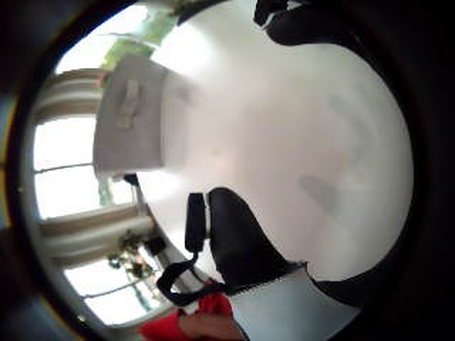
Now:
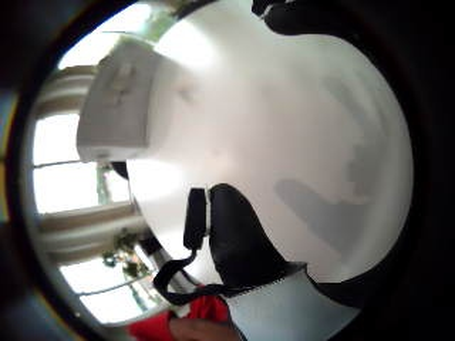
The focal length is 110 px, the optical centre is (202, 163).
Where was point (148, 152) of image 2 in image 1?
[164, 171]
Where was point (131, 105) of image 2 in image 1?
[144, 127]
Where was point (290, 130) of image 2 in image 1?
[287, 179]
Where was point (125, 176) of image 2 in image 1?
[132, 182]
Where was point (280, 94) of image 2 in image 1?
[285, 148]
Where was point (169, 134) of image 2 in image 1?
[187, 161]
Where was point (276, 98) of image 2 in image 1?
[281, 152]
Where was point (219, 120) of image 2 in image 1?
[234, 161]
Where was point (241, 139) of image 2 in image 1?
[251, 181]
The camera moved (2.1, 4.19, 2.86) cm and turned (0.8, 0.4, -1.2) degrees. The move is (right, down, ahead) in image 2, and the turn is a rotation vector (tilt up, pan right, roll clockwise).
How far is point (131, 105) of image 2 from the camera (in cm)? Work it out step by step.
In image 1: (144, 127)
Lens distortion: too large to triangulate
Depth ≈ 18.5 cm
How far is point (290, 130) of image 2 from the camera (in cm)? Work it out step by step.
In image 1: (287, 179)
Lens distortion: too large to triangulate
Depth ≈ 6.2 cm
